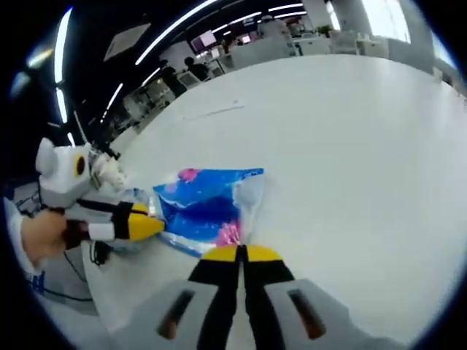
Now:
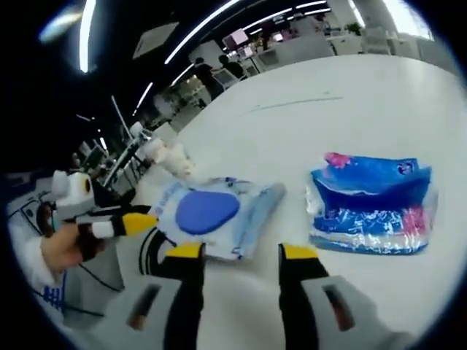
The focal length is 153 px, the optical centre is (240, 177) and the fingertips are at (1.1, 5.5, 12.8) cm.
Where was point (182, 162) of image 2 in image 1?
[116, 175]
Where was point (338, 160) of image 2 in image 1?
[189, 175]
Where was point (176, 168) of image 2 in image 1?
[112, 179]
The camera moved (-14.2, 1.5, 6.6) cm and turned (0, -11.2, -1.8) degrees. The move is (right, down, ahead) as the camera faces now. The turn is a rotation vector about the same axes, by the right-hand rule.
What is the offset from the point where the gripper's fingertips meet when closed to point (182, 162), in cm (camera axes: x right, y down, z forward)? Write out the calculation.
In image 1: (116, 175)
Lens distortion: too large to triangulate
Depth ≈ 29.6 cm
Right of the camera ≈ -11.7 cm
Down from the camera ≈ -3.1 cm
From the fingertips = (right, down, depth) - fingertips = (-11.7, -3.1, 29.6) - (1.1, 5.5, 12.8) = (-12.8, -8.6, 16.8) cm
Between the fingers? no
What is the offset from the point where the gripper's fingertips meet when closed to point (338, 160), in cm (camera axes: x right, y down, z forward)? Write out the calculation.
In image 1: (189, 175)
Lens distortion: too large to triangulate
Depth ≈ 15.1 cm
Right of the camera ≈ 11.4 cm
Down from the camera ≈ -1.9 cm
From the fingertips = (right, down, depth) - fingertips = (11.4, -1.9, 15.1) - (1.1, 5.5, 12.8) = (10.3, -7.4, 2.3) cm
Between the fingers? no
